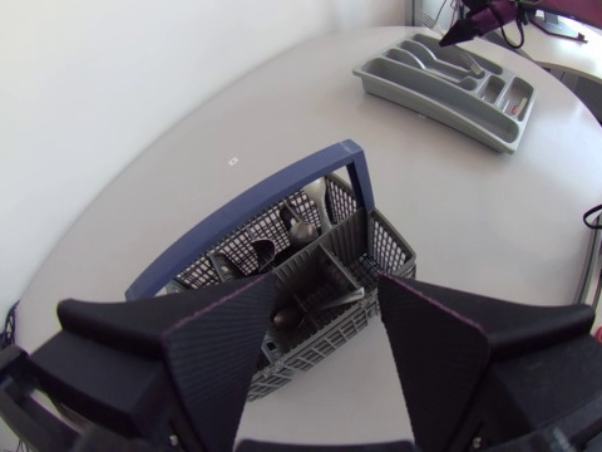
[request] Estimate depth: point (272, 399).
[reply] Maybe 30.3 centimetres.
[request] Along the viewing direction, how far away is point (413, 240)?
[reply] The depth is 36.9 centimetres.
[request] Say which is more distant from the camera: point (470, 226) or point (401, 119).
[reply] Point (401, 119), by depth.
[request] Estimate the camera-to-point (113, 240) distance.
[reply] Close to 49.7 centimetres.
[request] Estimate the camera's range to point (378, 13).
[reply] The depth is 89.7 centimetres.
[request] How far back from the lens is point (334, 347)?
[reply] Around 28.4 centimetres.
